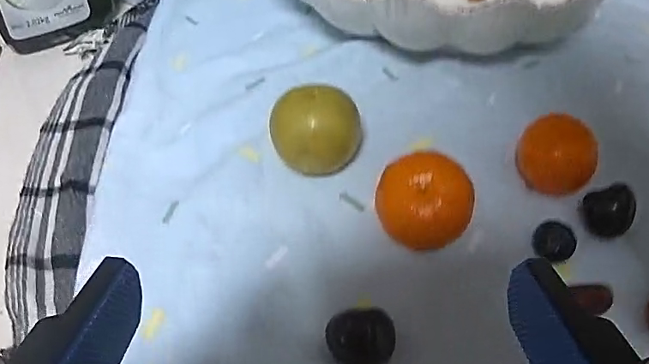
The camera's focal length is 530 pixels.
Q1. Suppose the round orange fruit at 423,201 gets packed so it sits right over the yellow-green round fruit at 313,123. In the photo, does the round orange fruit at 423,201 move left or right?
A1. left

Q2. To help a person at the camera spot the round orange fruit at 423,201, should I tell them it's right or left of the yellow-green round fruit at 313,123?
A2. right

